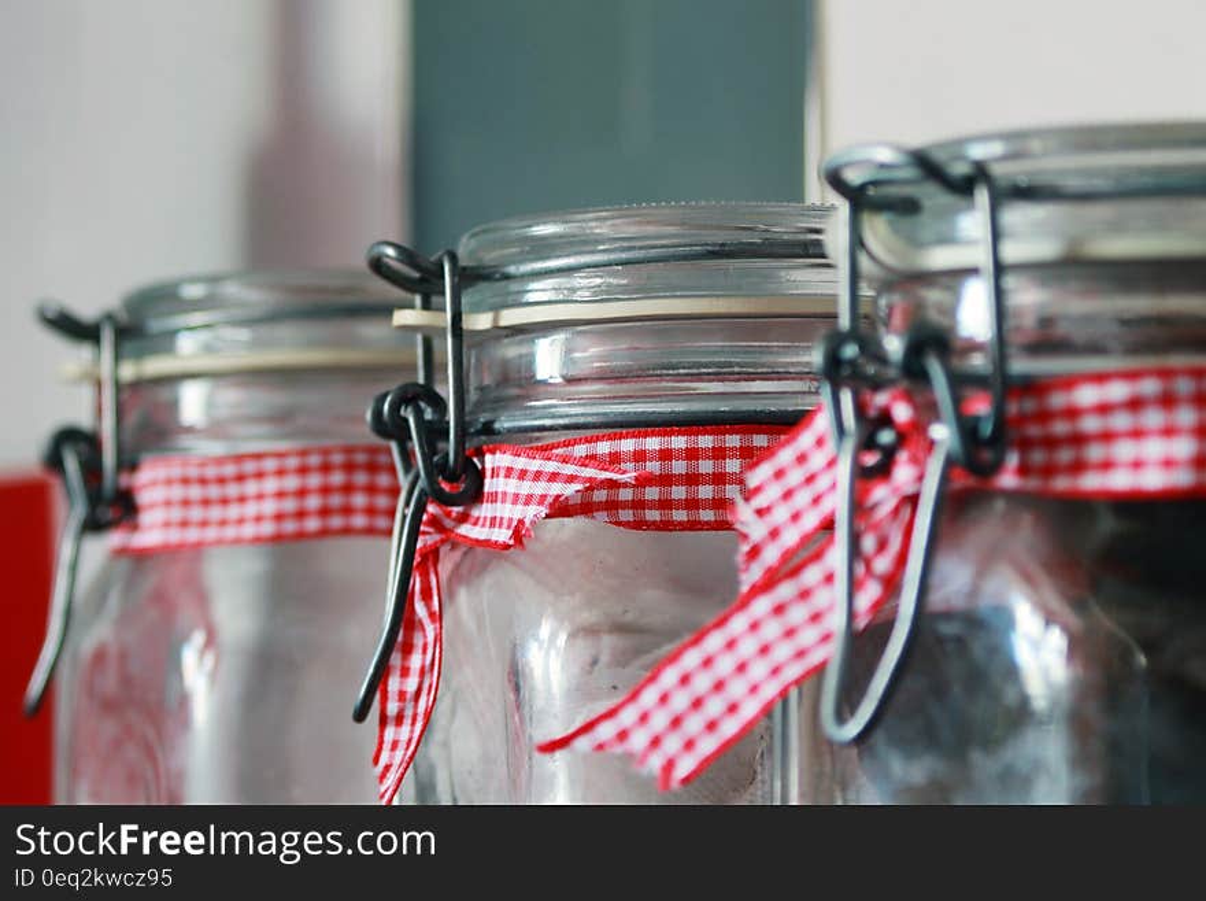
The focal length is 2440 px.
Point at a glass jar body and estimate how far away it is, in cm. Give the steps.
Location: (225, 624)
Endpoints: (184, 801), (287, 373)
Size in the image = √((287 - 184)² + (801 - 373)²) = 440 px
Actual size ≈ 7.7 cm
Distance from the camera = focal length · actual size / size in the image = 2440 · 7.7 / 440 = 42.7 cm
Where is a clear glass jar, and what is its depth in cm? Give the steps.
Location: (602, 571)
Endpoints: (524, 801), (688, 209)
Size in the image = √((688 - 524)² + (801 - 209)²) = 614 px
Actual size ≈ 8.9 cm
Distance from the camera = focal length · actual size / size in the image = 2440 · 8.9 / 614 = 35.4 cm
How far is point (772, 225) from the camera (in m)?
0.345
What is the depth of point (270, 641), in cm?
42.8
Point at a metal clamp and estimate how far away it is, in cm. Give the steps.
Location: (855, 434)
Endpoints: (855, 738), (925, 154)
Size in the image = √((925 - 855)² + (738 - 154)²) = 588 px
Actual size ≈ 7.0 cm
Distance from the camera = focal length · actual size / size in the image = 2440 · 7.0 / 588 = 29.0 cm
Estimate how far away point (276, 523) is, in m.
0.403
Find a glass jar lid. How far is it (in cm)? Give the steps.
Location: (637, 314)
Endpoints: (399, 327), (835, 306)
Size in the image = √((835 - 399)² + (327 - 306)²) = 437 px
Actual size ≈ 6.2 cm
Distance from the camera = focal length · actual size / size in the image = 2440 · 6.2 / 437 = 34.6 cm
